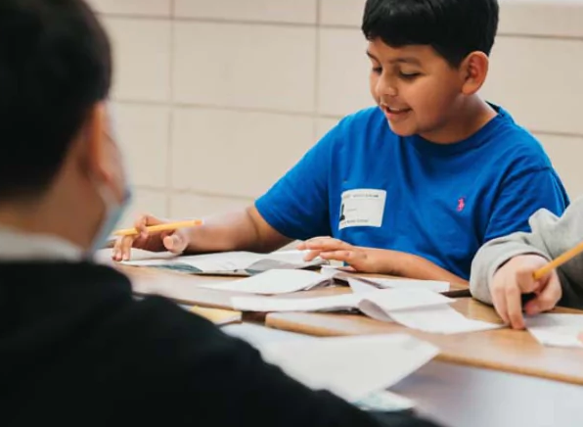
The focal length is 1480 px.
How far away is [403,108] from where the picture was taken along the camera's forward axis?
9.20 ft

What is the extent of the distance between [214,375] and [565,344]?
0.94 metres

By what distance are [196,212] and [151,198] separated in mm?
185

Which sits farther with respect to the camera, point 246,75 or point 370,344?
point 246,75

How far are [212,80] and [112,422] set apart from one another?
11.7 feet

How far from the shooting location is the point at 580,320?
223 centimetres

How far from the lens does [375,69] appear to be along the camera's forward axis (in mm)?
2870

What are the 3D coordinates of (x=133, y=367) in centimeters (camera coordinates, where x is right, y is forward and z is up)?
(-13, 120, -13)

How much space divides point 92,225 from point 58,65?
6.5 inches

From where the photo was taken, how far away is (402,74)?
2801 mm

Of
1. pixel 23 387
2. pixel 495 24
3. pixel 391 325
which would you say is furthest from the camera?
pixel 495 24

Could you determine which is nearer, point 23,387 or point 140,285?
point 23,387

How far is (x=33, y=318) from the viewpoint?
1.20 meters

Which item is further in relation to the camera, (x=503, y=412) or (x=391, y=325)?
(x=391, y=325)

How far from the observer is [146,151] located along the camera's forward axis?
487cm

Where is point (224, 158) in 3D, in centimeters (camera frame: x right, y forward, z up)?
(-21, 472, 18)

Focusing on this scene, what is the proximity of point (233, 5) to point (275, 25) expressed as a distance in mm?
167

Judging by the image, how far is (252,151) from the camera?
15.3ft

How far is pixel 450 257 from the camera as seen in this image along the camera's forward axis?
283cm

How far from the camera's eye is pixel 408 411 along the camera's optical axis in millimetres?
1692

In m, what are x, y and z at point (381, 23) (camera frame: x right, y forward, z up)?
(0.17, 2.79, 0.36)

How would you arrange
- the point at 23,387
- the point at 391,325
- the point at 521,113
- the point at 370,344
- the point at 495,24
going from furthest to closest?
the point at 521,113 → the point at 495,24 → the point at 391,325 → the point at 370,344 → the point at 23,387

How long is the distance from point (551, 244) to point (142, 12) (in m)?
2.68
